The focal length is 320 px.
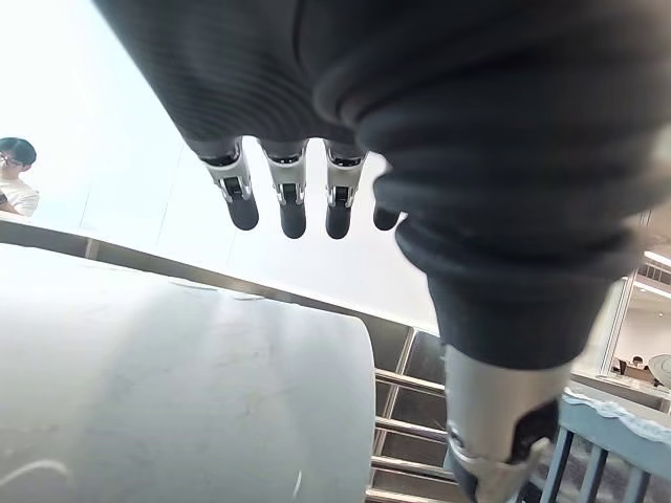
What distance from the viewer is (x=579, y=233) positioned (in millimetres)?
53

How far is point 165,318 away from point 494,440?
0.07 metres

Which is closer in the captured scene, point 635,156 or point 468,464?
point 635,156

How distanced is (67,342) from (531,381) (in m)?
0.09

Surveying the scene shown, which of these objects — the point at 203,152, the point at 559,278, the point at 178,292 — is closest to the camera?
the point at 559,278

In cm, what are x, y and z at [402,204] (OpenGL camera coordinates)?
(1.2, 1.2, -6.9)

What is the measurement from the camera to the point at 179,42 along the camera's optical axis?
0.07m

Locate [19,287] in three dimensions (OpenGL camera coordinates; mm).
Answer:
(-97, -8, -92)

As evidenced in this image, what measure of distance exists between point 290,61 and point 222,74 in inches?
0.80

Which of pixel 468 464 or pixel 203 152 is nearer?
pixel 468 464

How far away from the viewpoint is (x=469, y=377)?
64 mm

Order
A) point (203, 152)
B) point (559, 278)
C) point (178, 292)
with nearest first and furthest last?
point (559, 278)
point (178, 292)
point (203, 152)

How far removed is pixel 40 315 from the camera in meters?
0.09

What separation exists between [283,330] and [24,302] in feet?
0.27

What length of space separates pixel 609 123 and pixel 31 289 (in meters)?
0.15

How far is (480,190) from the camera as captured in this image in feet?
0.18

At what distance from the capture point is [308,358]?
61 mm

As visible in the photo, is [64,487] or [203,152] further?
[203,152]

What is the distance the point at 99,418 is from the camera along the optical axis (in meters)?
0.05

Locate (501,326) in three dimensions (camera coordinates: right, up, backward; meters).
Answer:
(0.027, -0.011, -0.054)

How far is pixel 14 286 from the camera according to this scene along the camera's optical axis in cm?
9.2

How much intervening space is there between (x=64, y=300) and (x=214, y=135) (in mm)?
64

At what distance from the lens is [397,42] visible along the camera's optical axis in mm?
52
